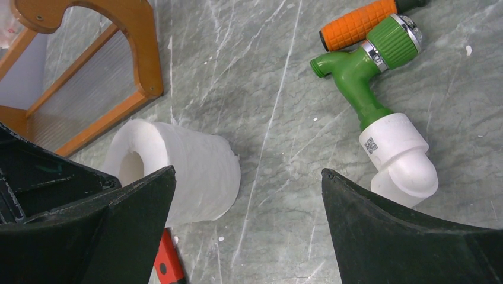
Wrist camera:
**If this photo were mirrored by mistake, on which side of the white roll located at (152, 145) would the green tap fitting appear, left or right?**
left

**Between the white roll and the green tap fitting, which would min() with key set to pixel x return, the white roll or the green tap fitting?**
the white roll

**Zoomed in at the bottom of this image and scrolling up, which of the white roll or the green tap fitting comes into view first?**
the white roll

**Splitting the photo into two halves along a vertical line through the gripper, is the orange handle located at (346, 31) found in the left or right part?**
right

**Between the orange handle and the image centre, which has the smaller pixel x-coordinate, the centre or the object?**
the centre

